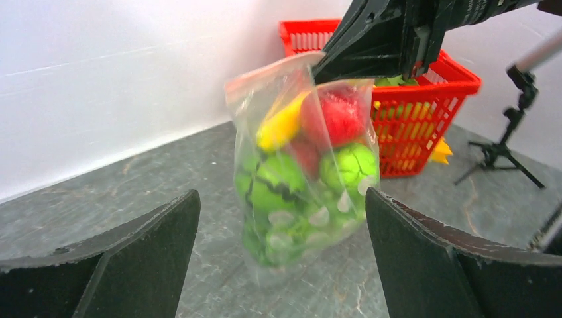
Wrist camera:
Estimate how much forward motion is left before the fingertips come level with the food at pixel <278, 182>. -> roughly 93 mm
